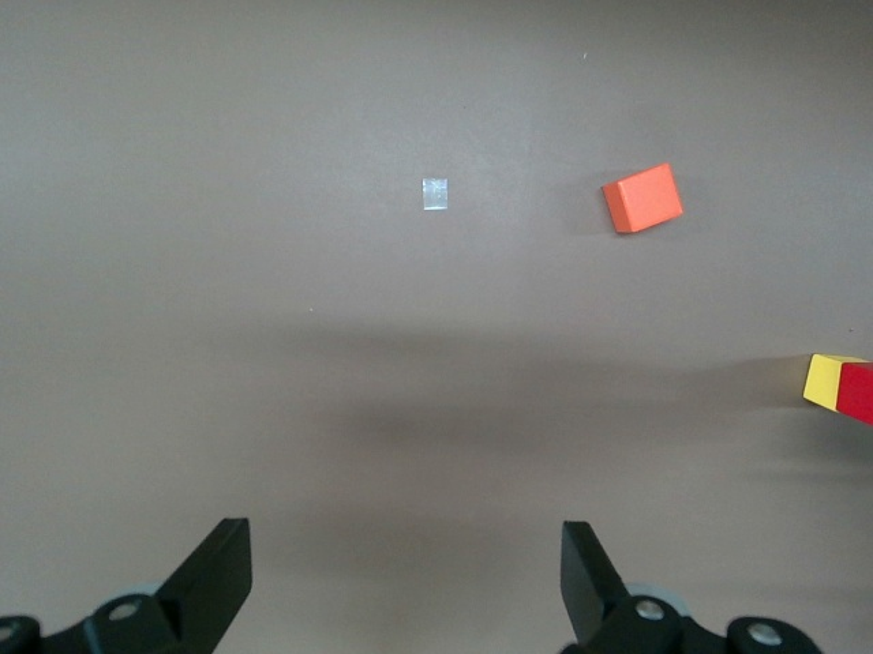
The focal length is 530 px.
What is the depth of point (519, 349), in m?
0.56
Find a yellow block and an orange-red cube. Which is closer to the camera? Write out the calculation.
Yellow block: pixel (823, 382), depth ≈ 53.4 cm
Orange-red cube: pixel (643, 198), depth ≈ 48.2 cm
Compare the depths: 48.2 < 53.4
Closer to the camera: orange-red cube
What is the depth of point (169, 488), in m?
0.59
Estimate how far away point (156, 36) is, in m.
0.50
